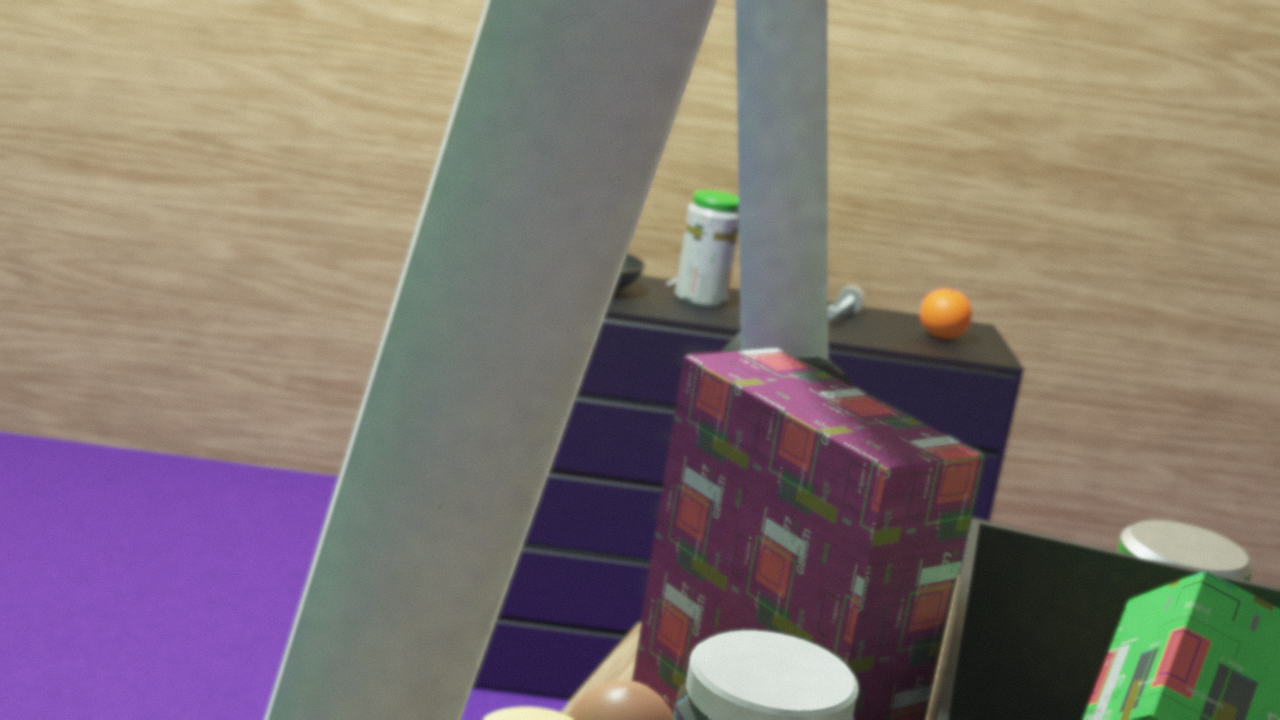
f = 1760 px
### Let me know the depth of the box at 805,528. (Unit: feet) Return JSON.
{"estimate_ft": 2.7}

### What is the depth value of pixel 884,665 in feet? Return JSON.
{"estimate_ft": 2.7}

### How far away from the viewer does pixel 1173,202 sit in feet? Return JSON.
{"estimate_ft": 9.9}

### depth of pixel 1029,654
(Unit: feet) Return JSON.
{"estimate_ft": 3.2}

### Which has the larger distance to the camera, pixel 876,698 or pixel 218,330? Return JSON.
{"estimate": "pixel 218,330"}

